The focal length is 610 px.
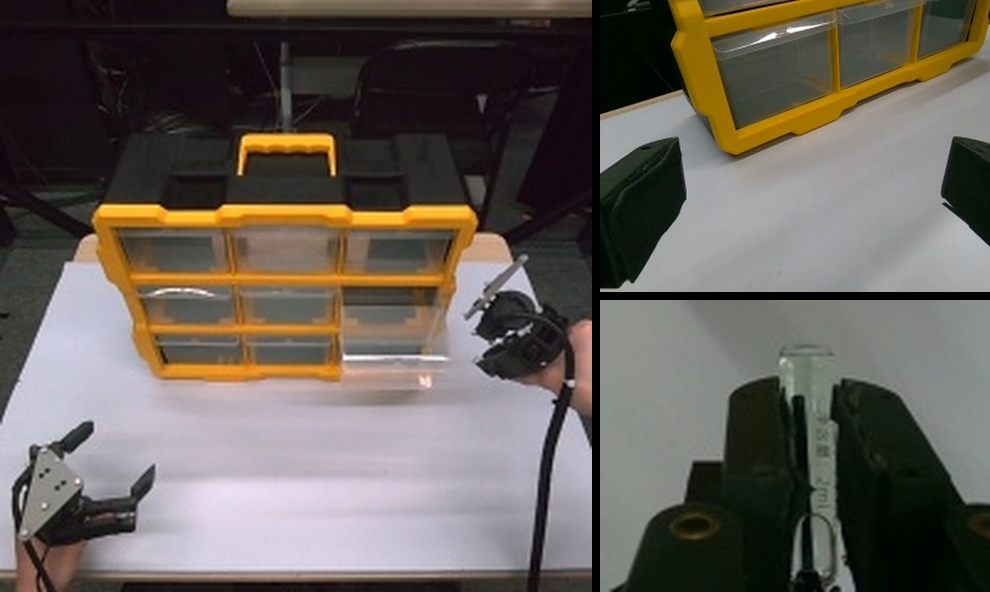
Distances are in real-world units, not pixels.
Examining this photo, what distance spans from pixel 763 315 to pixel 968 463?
0.10 meters

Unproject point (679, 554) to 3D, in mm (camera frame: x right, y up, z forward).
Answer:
(-13, -12, 69)

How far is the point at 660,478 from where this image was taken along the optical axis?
0.23m

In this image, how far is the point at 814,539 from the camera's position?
96 mm

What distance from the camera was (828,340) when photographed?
0.792 feet

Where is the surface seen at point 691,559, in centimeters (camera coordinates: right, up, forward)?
(-1.2, -1.2, 6.8)

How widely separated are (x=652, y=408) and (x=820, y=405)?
0.14m

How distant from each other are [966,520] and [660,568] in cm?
3.7

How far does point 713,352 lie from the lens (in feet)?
0.76

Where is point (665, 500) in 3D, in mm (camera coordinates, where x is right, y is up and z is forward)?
(-49, -21, 232)

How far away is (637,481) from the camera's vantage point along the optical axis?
0.749 feet

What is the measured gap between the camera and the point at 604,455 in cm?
22.5

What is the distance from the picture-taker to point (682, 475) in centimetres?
23.2

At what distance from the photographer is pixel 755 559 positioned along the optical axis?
0.266ft

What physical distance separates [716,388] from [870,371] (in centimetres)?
6.3

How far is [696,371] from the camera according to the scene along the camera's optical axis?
0.23m
